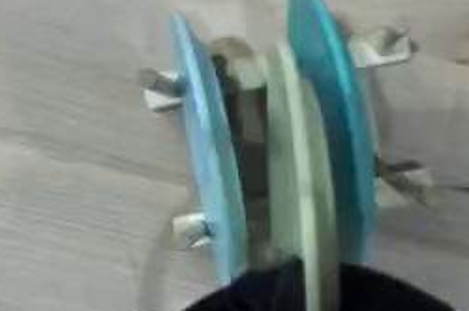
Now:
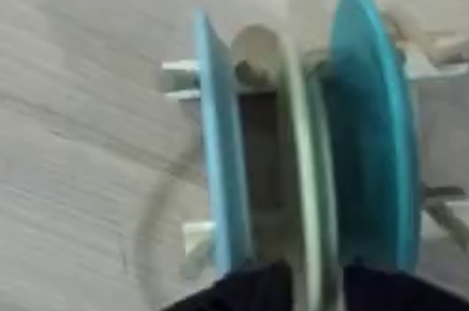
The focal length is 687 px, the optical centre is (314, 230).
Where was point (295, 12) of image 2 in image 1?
[254, 23]
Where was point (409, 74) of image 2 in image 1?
[359, 63]
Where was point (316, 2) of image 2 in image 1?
[271, 13]
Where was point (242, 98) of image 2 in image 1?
[220, 104]
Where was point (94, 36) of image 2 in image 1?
[83, 68]
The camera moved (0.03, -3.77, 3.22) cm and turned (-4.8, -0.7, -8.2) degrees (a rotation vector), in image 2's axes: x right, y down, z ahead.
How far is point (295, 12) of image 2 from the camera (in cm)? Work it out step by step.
Match in image 1: (254, 23)
Lens distortion: small
With the camera's turn undone = (254, 23) rotated by (4.8, 0.7, 8.2) degrees = (296, -47)
Shift in y = -47 - 12 = -59 px
Pixels from centre = -47 - 230 = -277 px
Depth = (focal length * move down - pixels from centre * move ahead) / shift = (687 * (-3.77) - (-277) * 3.22) / (-59) = (-2589.99 - (-891.94)) / (-59) = -1698.05 / (-59) = 28.8 cm
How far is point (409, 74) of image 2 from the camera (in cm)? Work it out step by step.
Match in image 1: (359, 63)
Lens distortion: small
With the camera's turn undone = (359, 63) rotated by (4.8, 0.7, 8.2) degrees = (397, 10)
Shift in y = 10 - 74 = -64 px
Pixels from centre = 10 - 230 = -220 px
Depth = (focal length * move down - pixels from centre * move ahead) / shift = (687 * (-3.77) - (-220) * 3.22) / (-64) = (-2589.99 - (-708.4)) / (-64) = -1881.59 / (-64) = 29.4 cm
